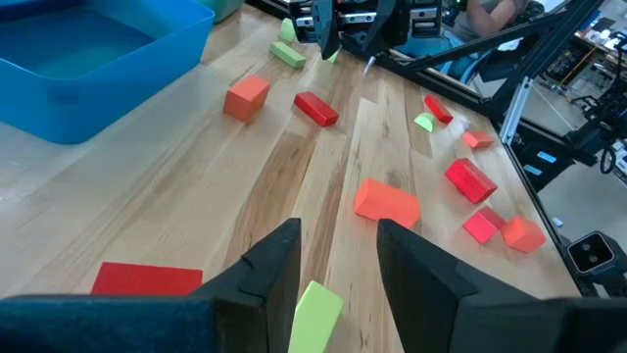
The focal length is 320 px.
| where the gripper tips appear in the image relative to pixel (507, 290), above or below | above |
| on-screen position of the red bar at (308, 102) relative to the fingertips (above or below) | above |
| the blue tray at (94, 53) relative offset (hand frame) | left: 265 millimeters, up: 68 millimeters, forward: 290 millimeters |
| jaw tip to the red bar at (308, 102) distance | 351 millimeters |
